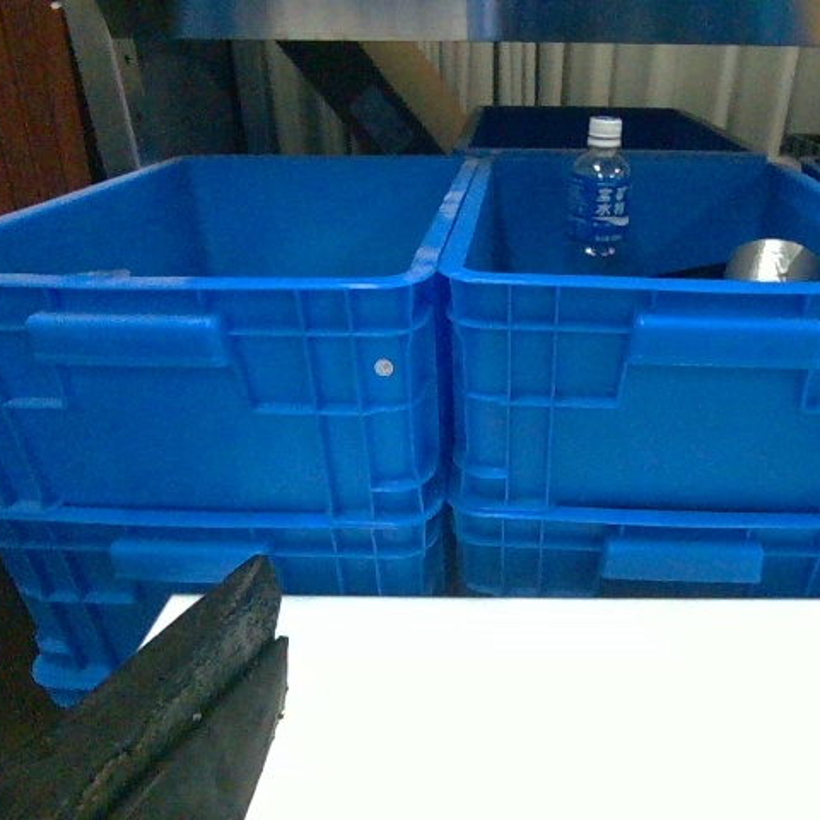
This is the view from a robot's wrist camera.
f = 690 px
end effector approach offset of the blue box at [617, 385] = 11 in
lateral move to align with the blue box at [617, 385] = right 2 in
